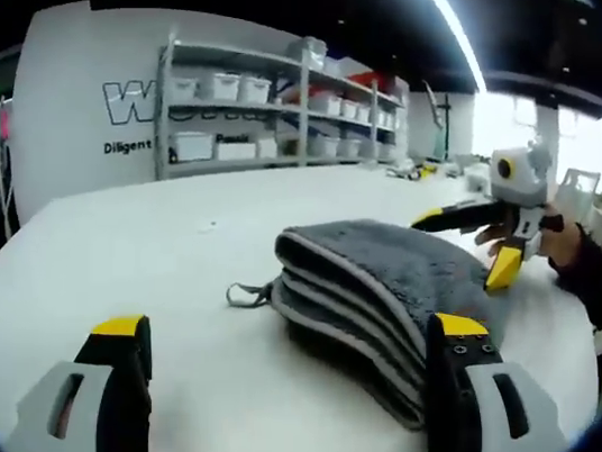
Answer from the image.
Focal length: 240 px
Depth to pixel x=411, y=35, please.
Answer: 254.3 centimetres
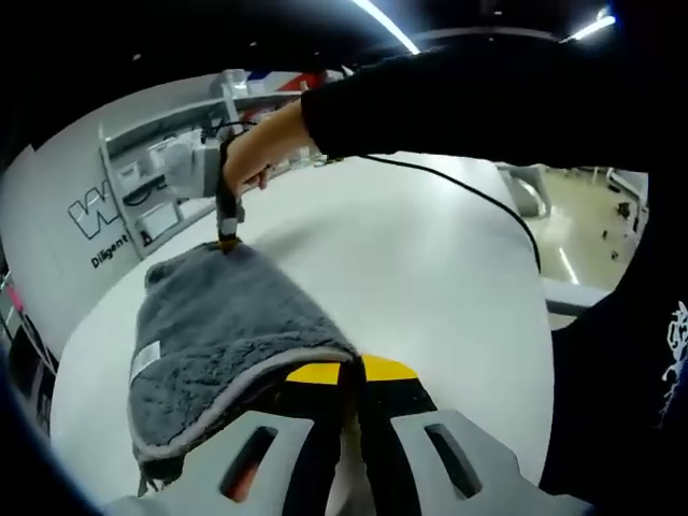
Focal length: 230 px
Depth to pixel x=195, y=233, please.
Answer: 65.5 centimetres
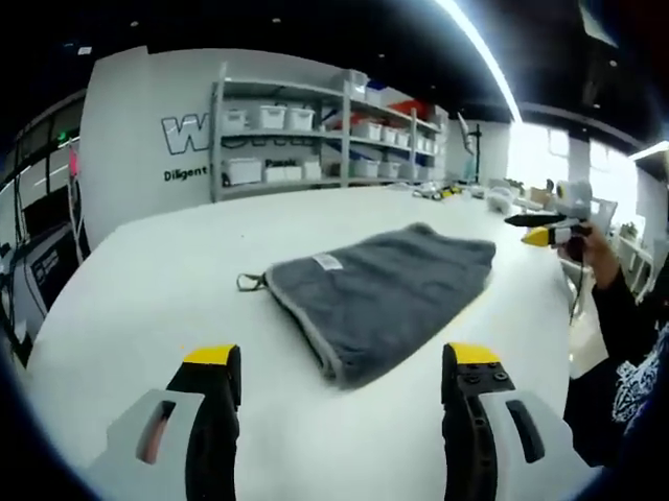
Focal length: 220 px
Depth to pixel x=335, y=98, please.
Answer: 239.0 centimetres
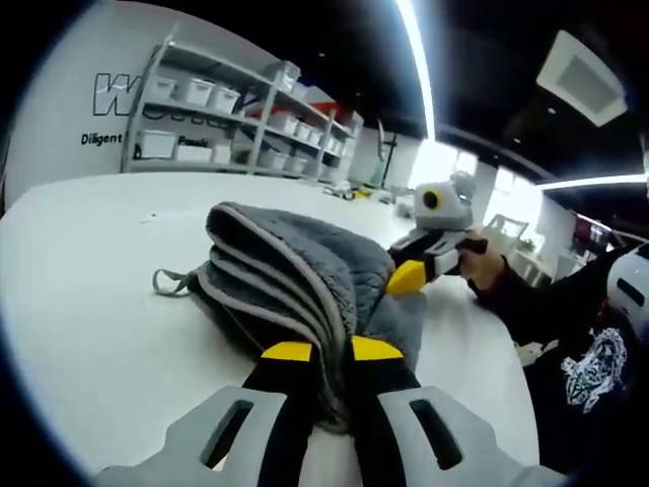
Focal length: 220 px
Depth to pixel x=242, y=270, please.
Answer: 12.2 centimetres
